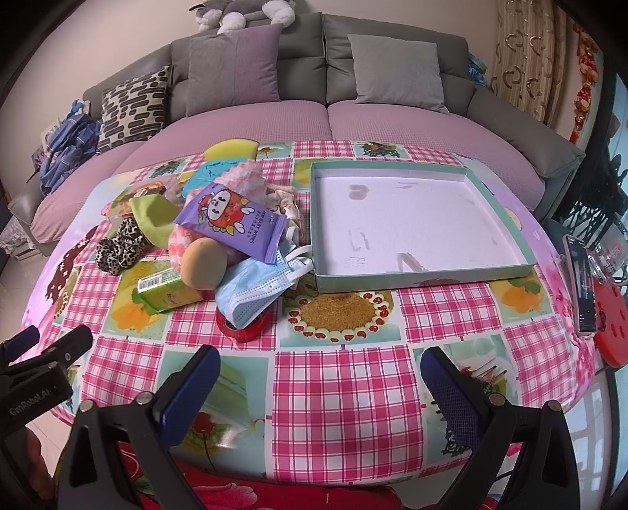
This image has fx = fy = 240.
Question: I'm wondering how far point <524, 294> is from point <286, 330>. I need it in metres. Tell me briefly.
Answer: Straight-line distance, point <286, 330> to point <524, 294>: 0.305 metres.

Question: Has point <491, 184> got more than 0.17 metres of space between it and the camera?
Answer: yes

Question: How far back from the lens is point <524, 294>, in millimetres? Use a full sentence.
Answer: Along the camera's viewing axis, point <524, 294> is 233 millimetres out.

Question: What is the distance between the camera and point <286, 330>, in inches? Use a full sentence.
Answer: The range from the camera to point <286, 330> is 8.8 inches.

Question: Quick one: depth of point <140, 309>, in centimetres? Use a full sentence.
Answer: In camera coordinates, point <140, 309> has a depth of 23.5 centimetres.

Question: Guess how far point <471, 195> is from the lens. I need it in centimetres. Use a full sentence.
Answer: The distance between the lens and point <471, 195> is 34.8 centimetres.

